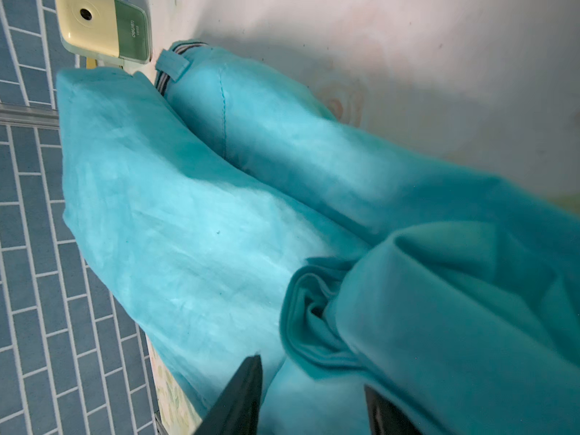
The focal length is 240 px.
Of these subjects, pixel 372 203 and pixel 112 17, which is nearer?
pixel 372 203

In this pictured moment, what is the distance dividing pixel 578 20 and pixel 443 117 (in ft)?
0.12

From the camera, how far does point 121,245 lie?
0.17 m

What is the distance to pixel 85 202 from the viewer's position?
179mm

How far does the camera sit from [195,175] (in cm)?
12.1

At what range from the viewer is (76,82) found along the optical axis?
161 mm

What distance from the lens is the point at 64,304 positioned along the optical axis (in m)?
0.59

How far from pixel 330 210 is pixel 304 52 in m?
0.08

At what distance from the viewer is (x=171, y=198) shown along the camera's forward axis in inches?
5.23

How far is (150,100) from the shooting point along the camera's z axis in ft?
0.53

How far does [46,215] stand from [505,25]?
0.82 meters

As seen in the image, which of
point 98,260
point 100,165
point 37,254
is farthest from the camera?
point 37,254

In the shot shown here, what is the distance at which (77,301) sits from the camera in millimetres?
604

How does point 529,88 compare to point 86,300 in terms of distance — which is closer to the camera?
point 529,88

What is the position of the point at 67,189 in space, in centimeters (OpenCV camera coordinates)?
(-16.2, -1.9, 19.0)

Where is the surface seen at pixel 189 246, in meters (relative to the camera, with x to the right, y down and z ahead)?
(-0.055, 0.015, 0.139)

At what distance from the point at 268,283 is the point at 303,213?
3.7 centimetres
